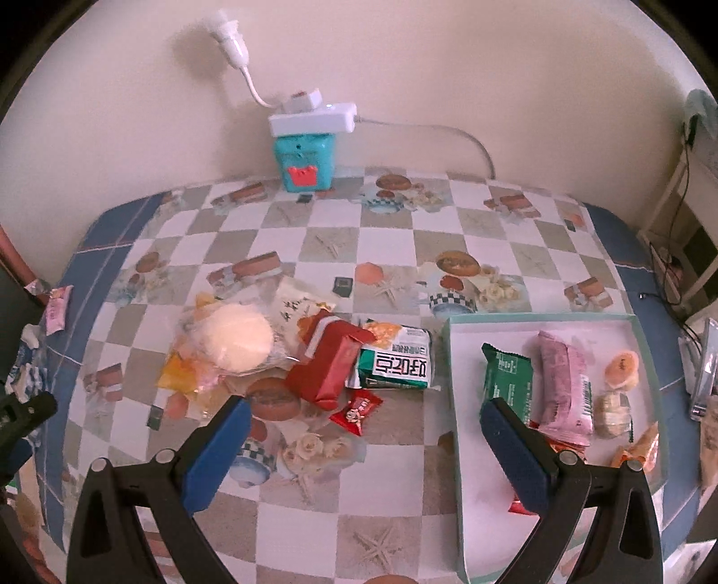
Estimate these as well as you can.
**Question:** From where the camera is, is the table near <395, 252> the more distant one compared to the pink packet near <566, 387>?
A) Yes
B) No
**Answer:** A

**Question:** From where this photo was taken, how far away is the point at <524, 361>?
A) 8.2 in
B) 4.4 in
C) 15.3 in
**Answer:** A

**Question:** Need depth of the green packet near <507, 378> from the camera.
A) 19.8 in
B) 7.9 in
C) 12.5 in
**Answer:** B

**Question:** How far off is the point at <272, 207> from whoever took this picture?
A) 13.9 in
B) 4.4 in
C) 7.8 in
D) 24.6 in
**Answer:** A

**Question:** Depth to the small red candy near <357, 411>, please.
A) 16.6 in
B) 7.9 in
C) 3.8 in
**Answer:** B

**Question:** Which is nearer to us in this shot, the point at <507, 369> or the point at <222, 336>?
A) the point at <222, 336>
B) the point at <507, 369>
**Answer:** A

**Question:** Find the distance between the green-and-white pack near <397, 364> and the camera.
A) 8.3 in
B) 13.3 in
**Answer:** A

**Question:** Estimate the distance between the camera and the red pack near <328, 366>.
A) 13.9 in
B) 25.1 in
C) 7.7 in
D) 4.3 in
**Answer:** C

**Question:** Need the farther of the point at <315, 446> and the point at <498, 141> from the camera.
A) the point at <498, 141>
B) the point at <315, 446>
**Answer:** A

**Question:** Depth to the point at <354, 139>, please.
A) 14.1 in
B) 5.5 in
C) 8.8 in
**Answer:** A

